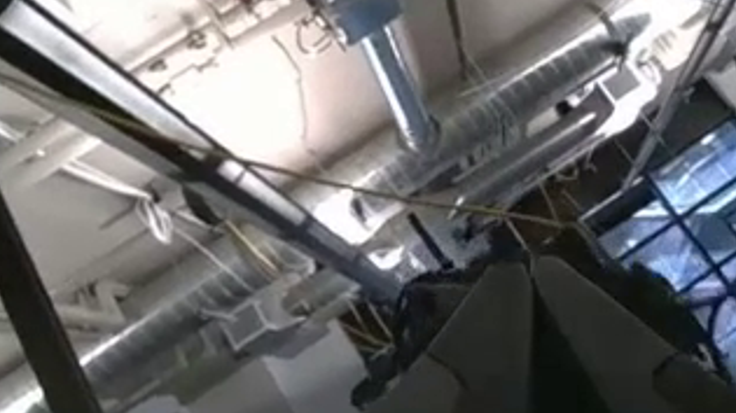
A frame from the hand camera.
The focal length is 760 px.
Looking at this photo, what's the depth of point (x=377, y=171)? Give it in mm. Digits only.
4435
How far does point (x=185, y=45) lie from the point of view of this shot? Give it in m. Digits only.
3.166
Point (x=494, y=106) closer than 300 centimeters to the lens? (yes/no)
No
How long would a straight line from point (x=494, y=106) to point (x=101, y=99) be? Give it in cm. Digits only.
285.3
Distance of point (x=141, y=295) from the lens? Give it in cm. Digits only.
444.1
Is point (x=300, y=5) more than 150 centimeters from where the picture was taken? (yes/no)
Yes
